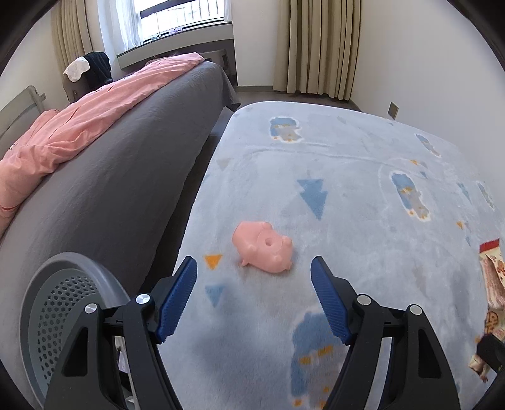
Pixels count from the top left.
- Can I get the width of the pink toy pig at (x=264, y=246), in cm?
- Approximately 4.7 cm
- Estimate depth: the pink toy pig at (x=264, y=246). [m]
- Approximately 0.138 m
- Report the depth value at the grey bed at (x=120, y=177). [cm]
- Approximately 31.1 cm
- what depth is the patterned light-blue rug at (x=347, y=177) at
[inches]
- Approximately 8.5 in
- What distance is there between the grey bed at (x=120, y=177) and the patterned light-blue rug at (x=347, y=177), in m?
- Approximately 0.390 m
